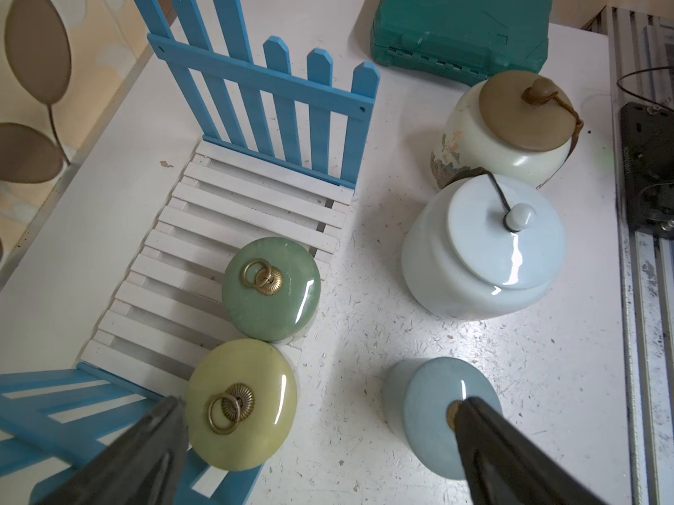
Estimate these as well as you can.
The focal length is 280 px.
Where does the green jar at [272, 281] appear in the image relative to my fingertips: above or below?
above
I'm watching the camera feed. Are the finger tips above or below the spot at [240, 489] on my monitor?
above
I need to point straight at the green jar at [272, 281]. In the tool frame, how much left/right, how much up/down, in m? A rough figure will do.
0.04 m left, then 0.03 m down
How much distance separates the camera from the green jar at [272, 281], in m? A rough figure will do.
0.22 m
